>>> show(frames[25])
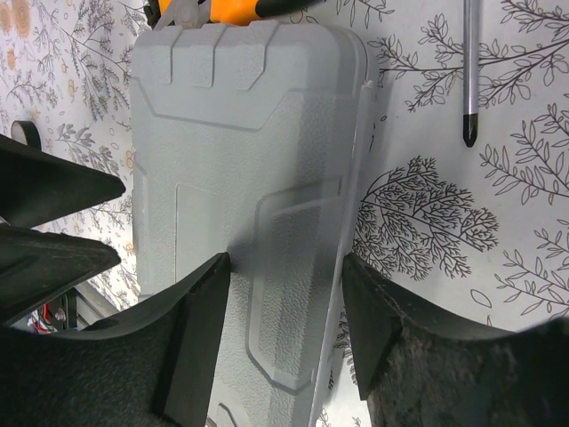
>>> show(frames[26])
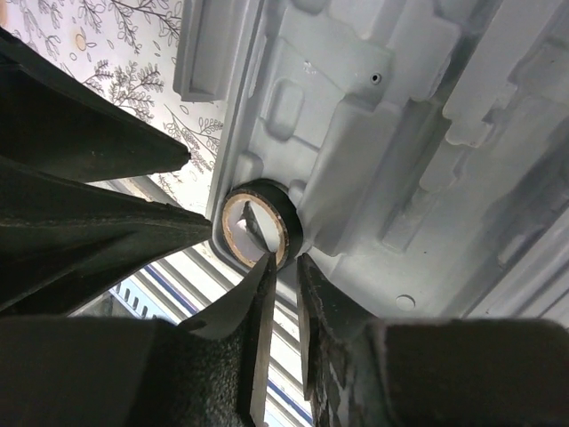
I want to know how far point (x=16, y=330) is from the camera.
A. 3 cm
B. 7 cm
A
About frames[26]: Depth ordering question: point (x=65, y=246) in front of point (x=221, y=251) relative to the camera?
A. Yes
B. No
A
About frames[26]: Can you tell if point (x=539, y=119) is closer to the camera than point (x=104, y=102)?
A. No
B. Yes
B
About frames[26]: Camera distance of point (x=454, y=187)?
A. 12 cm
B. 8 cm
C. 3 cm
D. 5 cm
A
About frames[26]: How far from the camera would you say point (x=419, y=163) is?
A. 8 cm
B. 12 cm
B
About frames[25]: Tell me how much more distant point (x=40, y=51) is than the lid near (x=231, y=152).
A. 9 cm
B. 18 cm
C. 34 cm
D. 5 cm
B
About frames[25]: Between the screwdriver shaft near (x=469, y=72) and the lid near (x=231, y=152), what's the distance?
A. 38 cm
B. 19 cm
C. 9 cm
C
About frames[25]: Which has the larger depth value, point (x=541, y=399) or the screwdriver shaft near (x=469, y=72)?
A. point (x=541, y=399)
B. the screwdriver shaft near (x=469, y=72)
B
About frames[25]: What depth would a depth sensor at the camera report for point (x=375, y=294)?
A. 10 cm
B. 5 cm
A
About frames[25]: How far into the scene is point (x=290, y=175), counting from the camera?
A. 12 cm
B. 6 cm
A
